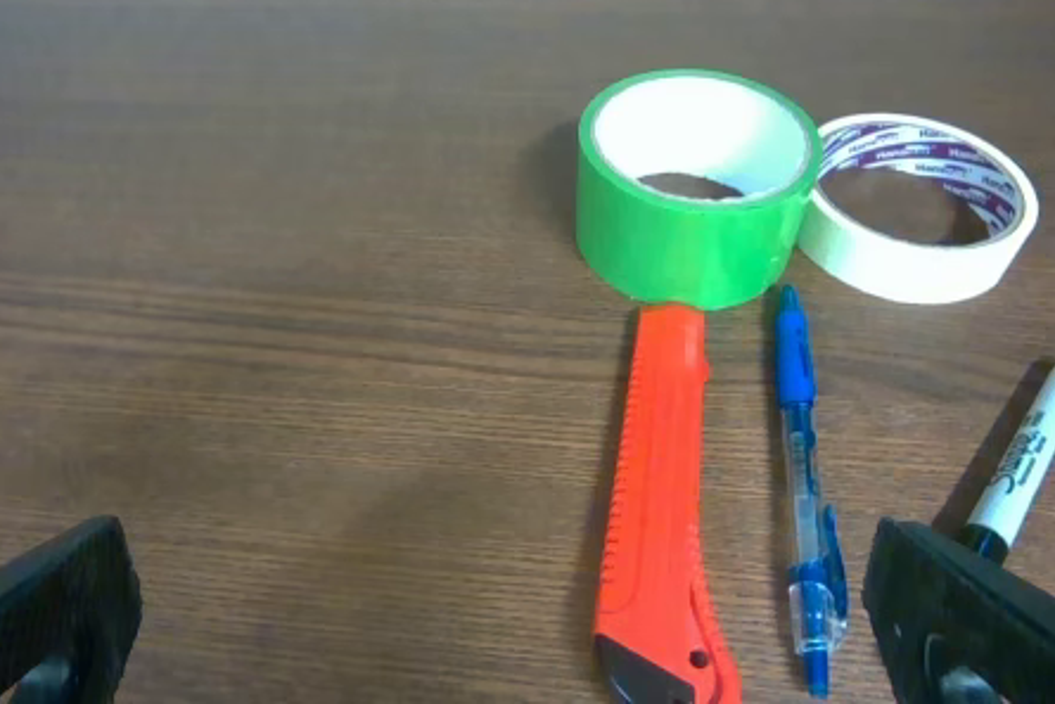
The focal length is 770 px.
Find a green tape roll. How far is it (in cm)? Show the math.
Location: (695, 252)
Opposite edges: (578, 174), (806, 202)
Span in pixels = sqrt((806 - 578)^2 + (202 - 174)^2) = 230 px
Physical span: about 8.1 cm
Distance = focal length * physical span / span in pixels = 770 * 8.1 / 230 = 27.1 cm
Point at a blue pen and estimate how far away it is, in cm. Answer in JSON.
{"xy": [816, 574], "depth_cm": 21.6}
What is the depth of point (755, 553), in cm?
22.8
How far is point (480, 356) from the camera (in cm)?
28.1
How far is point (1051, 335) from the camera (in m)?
0.280
